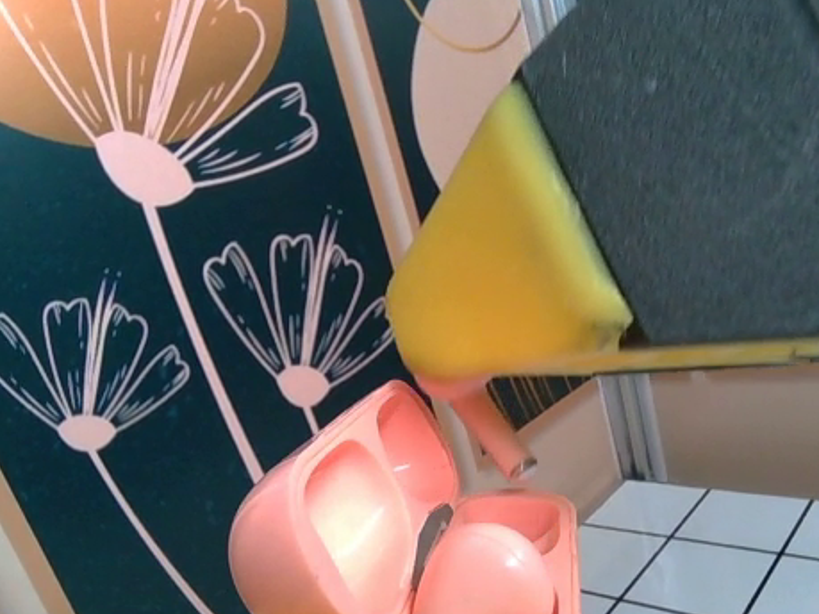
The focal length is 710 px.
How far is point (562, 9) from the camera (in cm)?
67.8
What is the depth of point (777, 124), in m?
0.08
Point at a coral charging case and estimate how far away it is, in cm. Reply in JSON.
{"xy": [357, 568], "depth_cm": 7.6}
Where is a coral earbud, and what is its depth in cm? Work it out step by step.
Pixel: (488, 597)
Edges: (414, 602), (555, 602)
Span in pixels = 555 - 414 = 141 px
Actual span ≈ 1.5 cm
Distance = focal length * actual span / span in pixels = 710 * 1.5 / 141 = 7.6 cm
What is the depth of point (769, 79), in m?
0.08
